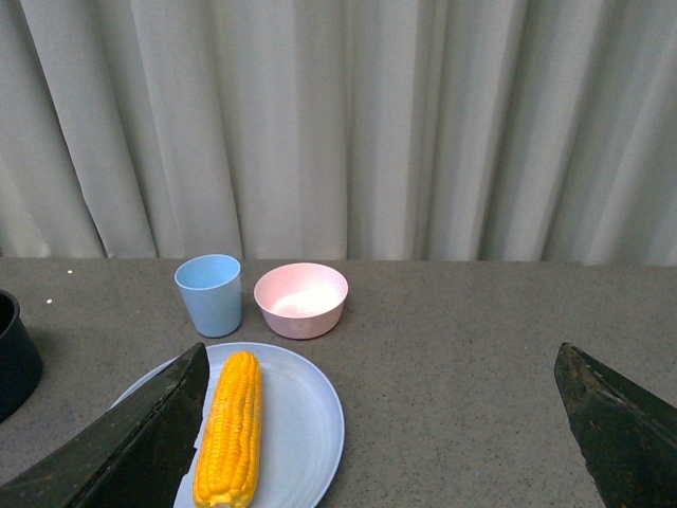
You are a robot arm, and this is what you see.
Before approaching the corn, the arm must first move 9.3 centimeters left and 22.7 centimeters down.
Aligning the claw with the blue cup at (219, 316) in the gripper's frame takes 15.3 centimeters left and 24.5 centimeters down.
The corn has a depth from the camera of 31.4 centimeters.
